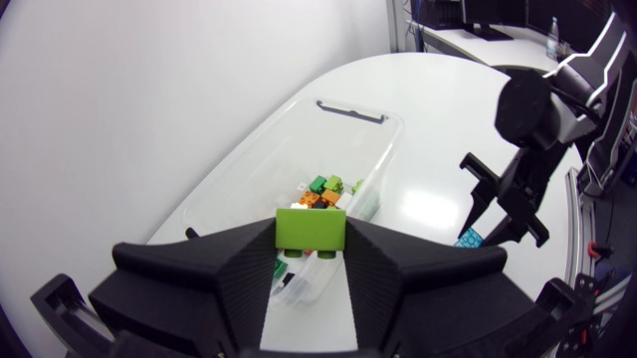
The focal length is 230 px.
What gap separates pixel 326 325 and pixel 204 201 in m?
0.256

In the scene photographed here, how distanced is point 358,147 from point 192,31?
46.1cm

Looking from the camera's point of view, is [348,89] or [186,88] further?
[348,89]

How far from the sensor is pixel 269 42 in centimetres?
60.9

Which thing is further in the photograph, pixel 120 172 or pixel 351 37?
pixel 351 37

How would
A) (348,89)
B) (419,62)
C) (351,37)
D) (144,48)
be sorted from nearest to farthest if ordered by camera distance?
(144,48) < (348,89) < (419,62) < (351,37)

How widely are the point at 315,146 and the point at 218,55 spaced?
35.4cm

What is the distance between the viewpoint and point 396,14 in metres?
0.724

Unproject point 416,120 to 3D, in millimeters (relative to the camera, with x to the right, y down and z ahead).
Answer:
(275, -106, 525)

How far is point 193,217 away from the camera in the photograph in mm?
264

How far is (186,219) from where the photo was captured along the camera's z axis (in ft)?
0.810

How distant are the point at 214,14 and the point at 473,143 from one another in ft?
2.301

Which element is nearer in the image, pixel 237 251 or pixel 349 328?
pixel 237 251

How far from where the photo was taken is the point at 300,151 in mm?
394

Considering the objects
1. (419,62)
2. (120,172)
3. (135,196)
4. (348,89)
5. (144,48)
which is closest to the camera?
(144,48)

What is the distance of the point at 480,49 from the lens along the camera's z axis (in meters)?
0.764

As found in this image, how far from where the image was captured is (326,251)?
9.4 cm

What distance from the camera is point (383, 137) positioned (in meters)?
0.319

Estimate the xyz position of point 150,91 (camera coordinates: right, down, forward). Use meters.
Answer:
(-0.352, -0.156, 0.395)

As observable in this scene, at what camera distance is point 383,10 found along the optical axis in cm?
110.7

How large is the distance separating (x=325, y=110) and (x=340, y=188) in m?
0.149

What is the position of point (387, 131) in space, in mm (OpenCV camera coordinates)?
(112, -43, 307)

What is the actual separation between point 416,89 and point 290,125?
0.478 m
